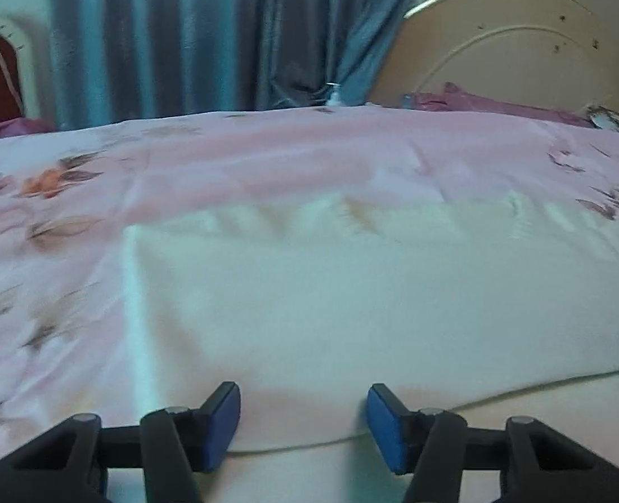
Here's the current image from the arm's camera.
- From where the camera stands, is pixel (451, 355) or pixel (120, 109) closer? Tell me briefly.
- Pixel (451, 355) is nearer the lens.
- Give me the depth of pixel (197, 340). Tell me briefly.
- That's 17.7cm.
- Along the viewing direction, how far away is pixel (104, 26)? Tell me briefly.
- Pixel (104, 26) sits about 111.7cm away.
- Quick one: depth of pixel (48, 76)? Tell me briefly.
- 118.1cm from the camera.
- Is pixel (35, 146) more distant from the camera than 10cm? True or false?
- True
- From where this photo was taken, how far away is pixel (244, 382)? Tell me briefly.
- 16.0cm or so.
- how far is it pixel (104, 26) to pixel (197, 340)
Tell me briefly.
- 138.0cm
